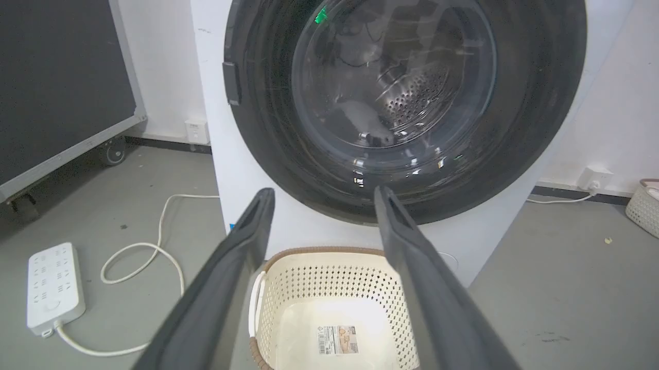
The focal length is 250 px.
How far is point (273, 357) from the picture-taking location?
476mm

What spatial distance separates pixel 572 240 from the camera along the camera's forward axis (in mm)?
834

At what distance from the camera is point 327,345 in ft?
1.674

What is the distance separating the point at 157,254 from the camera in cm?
67.3

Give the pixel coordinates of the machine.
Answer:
(324, 191)

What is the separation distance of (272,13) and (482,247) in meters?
0.596

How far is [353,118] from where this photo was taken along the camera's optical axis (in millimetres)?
462

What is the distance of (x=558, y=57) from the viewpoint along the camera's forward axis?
302 mm

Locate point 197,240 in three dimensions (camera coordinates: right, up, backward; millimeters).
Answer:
(-378, -179, -721)

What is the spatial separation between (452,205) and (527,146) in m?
0.142

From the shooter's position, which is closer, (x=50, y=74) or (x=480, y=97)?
(x=480, y=97)

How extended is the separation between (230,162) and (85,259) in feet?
1.768

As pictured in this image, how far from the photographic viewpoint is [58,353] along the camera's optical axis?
454mm

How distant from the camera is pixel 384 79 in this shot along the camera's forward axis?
1.393 ft

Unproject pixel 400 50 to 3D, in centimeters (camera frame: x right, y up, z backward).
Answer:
(11.5, 20.5, -39.6)

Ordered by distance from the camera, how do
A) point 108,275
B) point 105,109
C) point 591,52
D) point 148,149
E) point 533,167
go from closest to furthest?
point 591,52 < point 533,167 < point 108,275 < point 105,109 < point 148,149

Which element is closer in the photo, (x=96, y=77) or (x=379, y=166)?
(x=379, y=166)

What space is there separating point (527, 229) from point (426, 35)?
84.0 centimetres

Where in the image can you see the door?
(401,103)

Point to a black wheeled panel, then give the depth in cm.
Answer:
(55, 77), 69.9 cm
